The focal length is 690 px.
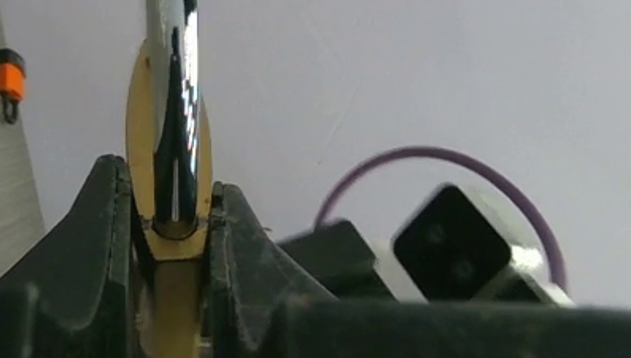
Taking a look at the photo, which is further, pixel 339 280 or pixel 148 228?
pixel 339 280

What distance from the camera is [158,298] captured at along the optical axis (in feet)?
0.364

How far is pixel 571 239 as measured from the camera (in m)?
0.820

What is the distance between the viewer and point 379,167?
788mm

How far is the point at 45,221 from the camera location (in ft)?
2.408

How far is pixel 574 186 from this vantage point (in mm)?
815

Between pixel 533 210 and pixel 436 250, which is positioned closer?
pixel 436 250

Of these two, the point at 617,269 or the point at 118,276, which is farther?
the point at 617,269

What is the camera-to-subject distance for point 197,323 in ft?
0.375

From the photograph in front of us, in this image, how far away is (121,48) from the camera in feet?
2.442

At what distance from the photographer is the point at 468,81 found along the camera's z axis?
790mm

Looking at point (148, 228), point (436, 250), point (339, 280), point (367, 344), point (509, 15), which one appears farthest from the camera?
point (509, 15)

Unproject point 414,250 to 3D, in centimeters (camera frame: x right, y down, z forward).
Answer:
(3.9, 2.9, 29.9)

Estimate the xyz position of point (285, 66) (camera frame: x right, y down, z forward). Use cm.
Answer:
(-3.5, -12.6, 76.6)

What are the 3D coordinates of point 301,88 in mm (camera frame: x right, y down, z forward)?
(-18, -102, 771)

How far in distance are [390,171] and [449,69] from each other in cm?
13.0

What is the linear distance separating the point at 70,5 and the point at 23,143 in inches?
6.68

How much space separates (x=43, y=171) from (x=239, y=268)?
2.347ft

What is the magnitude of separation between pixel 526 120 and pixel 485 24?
0.375 ft

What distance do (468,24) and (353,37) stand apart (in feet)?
0.414

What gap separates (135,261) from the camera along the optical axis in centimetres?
9.5

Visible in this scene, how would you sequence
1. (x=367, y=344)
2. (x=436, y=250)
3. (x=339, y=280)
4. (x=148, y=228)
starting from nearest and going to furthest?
(x=367, y=344), (x=148, y=228), (x=339, y=280), (x=436, y=250)

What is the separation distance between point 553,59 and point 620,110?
9.1 cm
